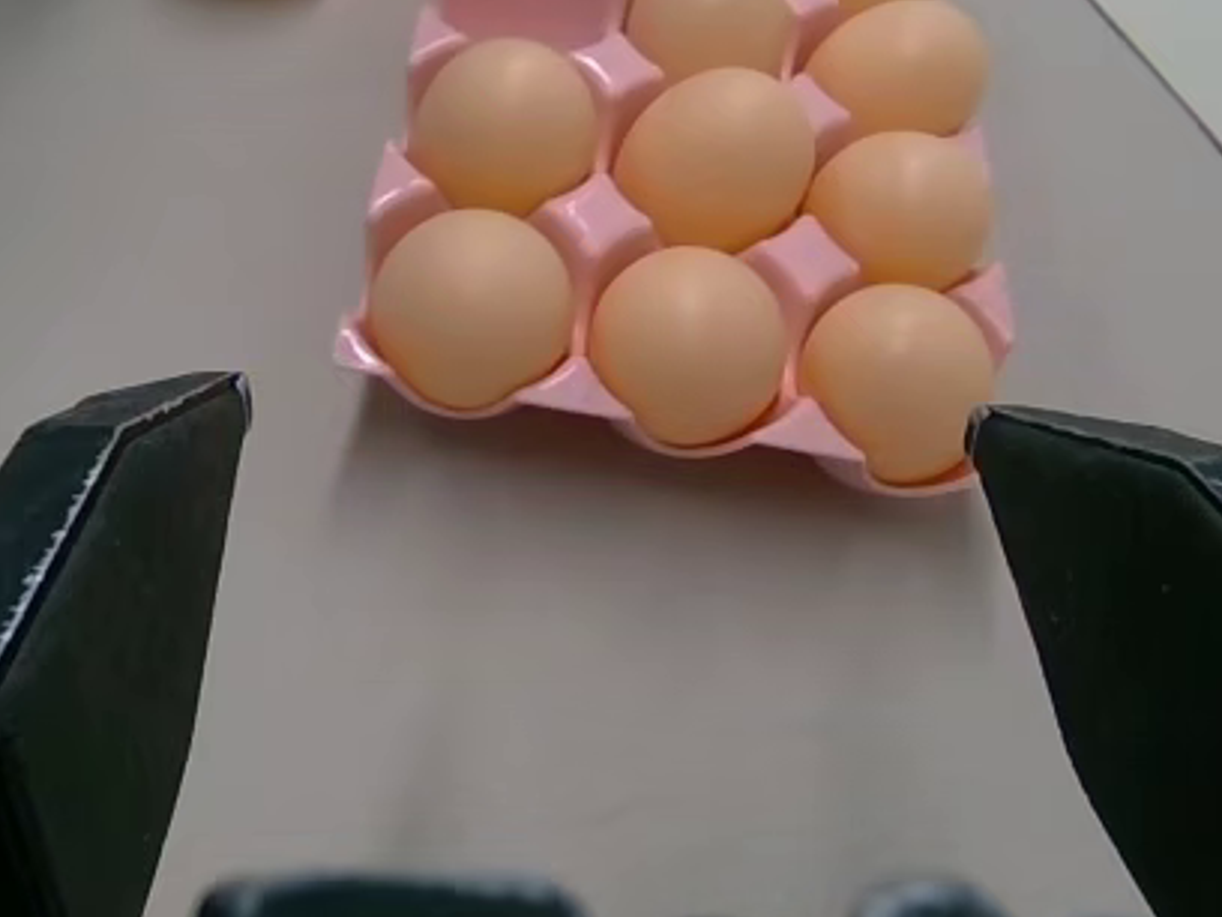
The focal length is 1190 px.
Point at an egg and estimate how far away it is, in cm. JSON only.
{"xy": [687, 325], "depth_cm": 22.1}
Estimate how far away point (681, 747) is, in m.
0.209
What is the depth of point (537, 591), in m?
0.225
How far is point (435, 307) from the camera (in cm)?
21.8
